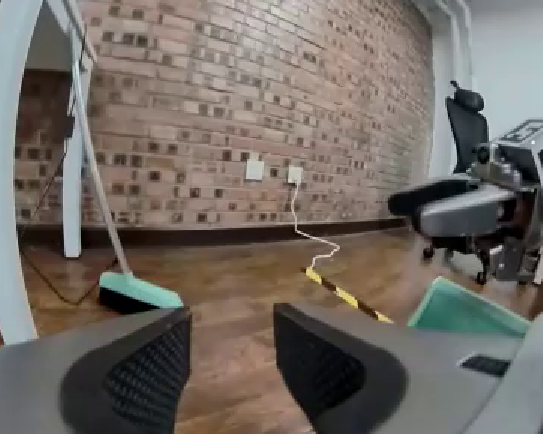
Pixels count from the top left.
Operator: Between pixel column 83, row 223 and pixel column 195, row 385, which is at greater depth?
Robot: pixel column 83, row 223
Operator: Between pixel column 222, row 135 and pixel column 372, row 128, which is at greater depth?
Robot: pixel column 372, row 128
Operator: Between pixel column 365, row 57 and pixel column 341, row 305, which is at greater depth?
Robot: pixel column 365, row 57
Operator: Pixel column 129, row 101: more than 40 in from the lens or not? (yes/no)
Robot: no
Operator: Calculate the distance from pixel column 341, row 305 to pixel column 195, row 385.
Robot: 20.5 in
